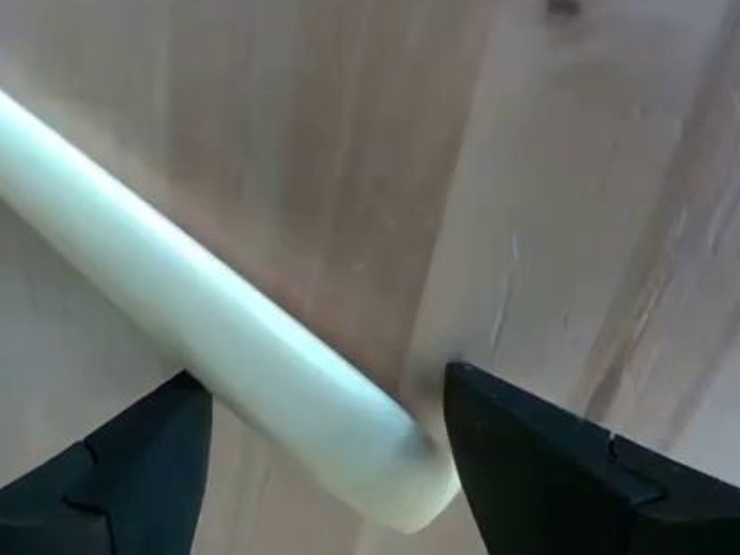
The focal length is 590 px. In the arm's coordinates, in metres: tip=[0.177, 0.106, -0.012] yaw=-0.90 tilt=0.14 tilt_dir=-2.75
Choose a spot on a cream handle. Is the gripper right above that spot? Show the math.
Cream handle: pixel (258, 359)
Spot straight below the gripper: (342, 396)
Gap right in the picture: about -0.014 m
Gap up in the picture: about 0.015 m
Picture right, in the arm's axes = (cos(yaw), sin(yaw)) = (cos(-0.90), sin(-0.90)) = (0.622, -0.783)
Picture up, in the arm's axes = (-sin(yaw), cos(yaw)) = (0.783, 0.622)
Move = gap right * picture right + gap up * picture up = -0.014 * (0.622, -0.783) + 0.015 * (0.783, 0.622) = (0.003, 0.020) m
New position = tip + move = (0.177, 0.106) + (0.003, 0.020) = (0.180, 0.126) m
Length of the move = sqrt(0.003^2 + 0.020^2) = 0.02022 m
Lined up (within 0.02 m)? 0.02022 >= 0.02, so no
